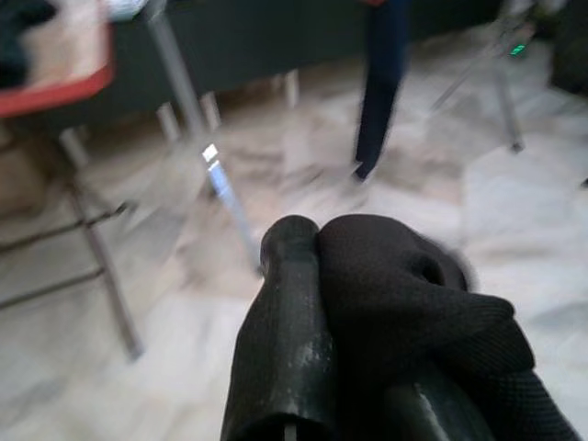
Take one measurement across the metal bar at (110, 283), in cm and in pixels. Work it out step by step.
Physical size ~ 45.1 cm
Endpoints: (71, 182), (138, 356)
Size in pixels = sqrt((138 - 71)**2 + (356 - 182)**2) = 186 px
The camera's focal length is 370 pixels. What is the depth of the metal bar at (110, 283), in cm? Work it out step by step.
Distance from the camera = focal length * physical size / size in pixels = 370 * 45.1 / 186 = 89.7 cm
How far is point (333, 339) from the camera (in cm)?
6.4
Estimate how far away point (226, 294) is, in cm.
102.5
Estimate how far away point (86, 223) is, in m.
0.909
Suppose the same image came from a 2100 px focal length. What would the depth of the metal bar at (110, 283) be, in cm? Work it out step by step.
Distance from the camera = focal length * physical size / size in pixels = 2100 * 45.1 / 186 = 509.2 cm
